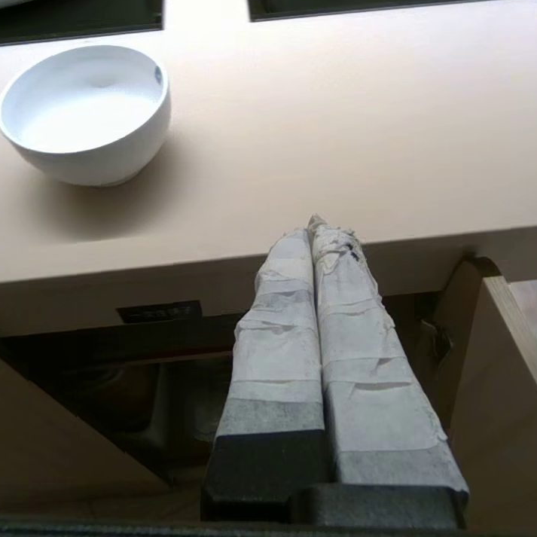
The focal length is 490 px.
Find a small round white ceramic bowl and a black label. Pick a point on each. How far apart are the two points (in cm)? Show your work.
Small round white ceramic bowl: pixel (83, 110), depth ≈ 37.4 cm
Black label: pixel (181, 309), depth ≈ 38.9 cm
Offset across the image ≈ 17.2 cm
Depth offset = 38.9 - 37.4 = 1.5 cm
Straight-line distance = √(offset across the image² + depth offset²) = √(17.2² + 1.5²) = 17.3 cm
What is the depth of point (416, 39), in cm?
44.6
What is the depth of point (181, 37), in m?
0.46
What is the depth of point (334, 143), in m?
0.38
